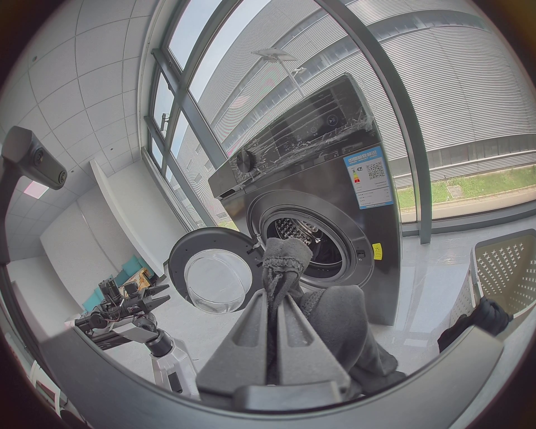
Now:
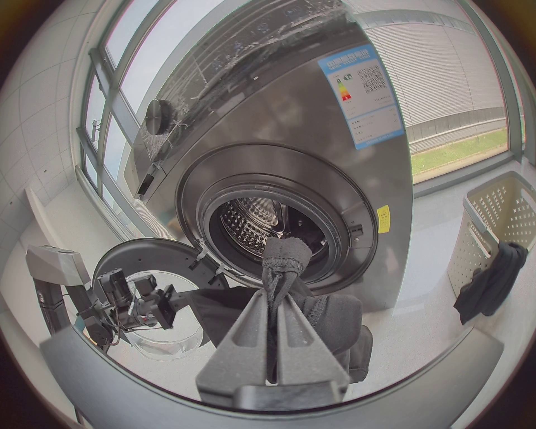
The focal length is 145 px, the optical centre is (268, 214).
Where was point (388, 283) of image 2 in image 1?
[385, 299]
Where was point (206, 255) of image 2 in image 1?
[259, 246]
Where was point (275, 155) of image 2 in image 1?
[314, 202]
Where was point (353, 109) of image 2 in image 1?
[360, 187]
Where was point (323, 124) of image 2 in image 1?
[342, 192]
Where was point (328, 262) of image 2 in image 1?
[341, 270]
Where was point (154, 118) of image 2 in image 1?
[244, 162]
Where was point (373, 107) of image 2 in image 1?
[373, 187]
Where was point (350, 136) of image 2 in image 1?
[356, 201]
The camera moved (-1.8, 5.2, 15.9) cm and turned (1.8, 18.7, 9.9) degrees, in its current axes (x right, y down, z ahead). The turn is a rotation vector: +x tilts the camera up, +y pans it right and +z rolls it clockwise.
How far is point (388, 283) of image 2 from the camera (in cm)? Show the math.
Same point in image 1: (385, 299)
Lens distortion: too large to triangulate
Estimated depth: about 28.3 cm
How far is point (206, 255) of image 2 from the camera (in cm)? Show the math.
Same point in image 1: (259, 246)
Lens distortion: small
Without the rotation = (259, 246) rotated by (-1.8, -18.7, -9.9) degrees = (215, 259)
Shift in x = 215 - 206 = 9 px, too small to triangulate
Estimated depth: about 40.7 cm
